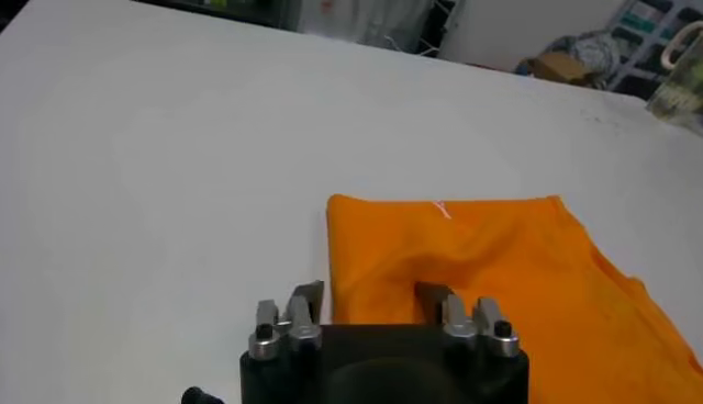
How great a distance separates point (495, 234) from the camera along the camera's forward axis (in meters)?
0.29

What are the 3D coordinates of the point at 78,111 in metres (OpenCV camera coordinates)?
(-0.224, -0.079, 0.294)

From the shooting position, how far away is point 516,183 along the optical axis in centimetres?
41.1

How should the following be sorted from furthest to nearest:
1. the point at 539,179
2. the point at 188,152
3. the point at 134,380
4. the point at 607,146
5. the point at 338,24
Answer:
the point at 338,24
the point at 607,146
the point at 539,179
the point at 188,152
the point at 134,380

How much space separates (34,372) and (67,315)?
0.03 metres

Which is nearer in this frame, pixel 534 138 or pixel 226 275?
pixel 226 275

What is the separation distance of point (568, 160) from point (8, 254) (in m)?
0.58

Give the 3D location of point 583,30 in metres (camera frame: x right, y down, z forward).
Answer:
(1.452, -1.111, 2.246)

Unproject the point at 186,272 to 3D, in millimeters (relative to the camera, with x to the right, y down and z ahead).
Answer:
(-101, 39, 220)

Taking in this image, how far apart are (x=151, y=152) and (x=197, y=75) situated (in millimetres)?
140

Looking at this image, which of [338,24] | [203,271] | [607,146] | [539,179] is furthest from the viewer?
[338,24]

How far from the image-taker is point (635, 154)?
593 mm

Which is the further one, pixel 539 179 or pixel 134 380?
pixel 539 179

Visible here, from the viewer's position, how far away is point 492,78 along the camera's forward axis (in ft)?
2.17

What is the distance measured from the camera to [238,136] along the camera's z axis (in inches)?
13.00

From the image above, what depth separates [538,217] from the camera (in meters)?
0.33

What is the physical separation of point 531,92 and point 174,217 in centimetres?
65.8

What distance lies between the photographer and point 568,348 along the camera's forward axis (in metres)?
0.26

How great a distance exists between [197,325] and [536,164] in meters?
0.43

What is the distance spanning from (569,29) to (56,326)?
277.3 centimetres

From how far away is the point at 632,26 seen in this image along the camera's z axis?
218.5cm

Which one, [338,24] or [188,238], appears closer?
[188,238]

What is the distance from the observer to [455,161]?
0.41 meters
